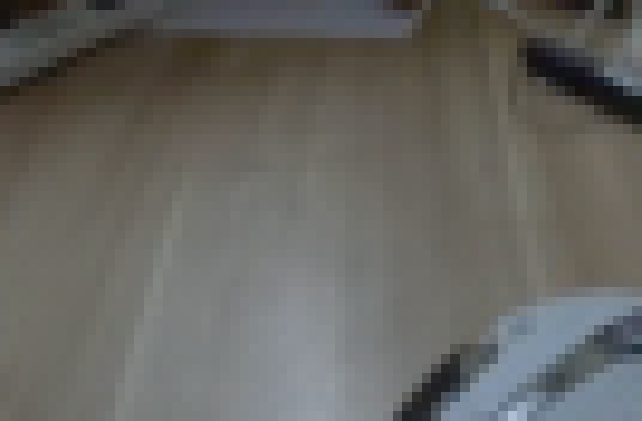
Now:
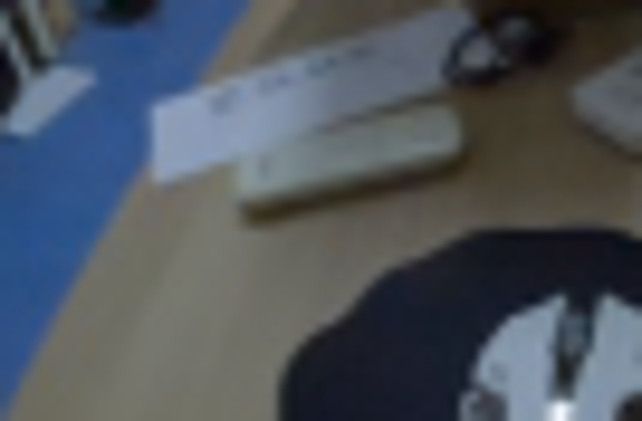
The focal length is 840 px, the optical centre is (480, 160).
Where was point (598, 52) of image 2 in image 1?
[20, 31]
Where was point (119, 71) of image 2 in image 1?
out of view
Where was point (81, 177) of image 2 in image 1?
out of view
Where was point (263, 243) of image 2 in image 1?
out of view
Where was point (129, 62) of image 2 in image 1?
out of view
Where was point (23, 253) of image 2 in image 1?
out of view
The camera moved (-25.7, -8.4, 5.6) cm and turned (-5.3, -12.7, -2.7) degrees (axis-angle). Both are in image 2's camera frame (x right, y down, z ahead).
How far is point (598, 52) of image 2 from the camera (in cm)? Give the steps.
Match in image 1: (20, 31)
Lens distortion: too large to triangulate
Depth by eye ≈ 48.9 cm
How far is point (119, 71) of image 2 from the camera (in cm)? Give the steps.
Match in image 1: out of view, so can't triangulate
Depth by eye ≈ 214.8 cm
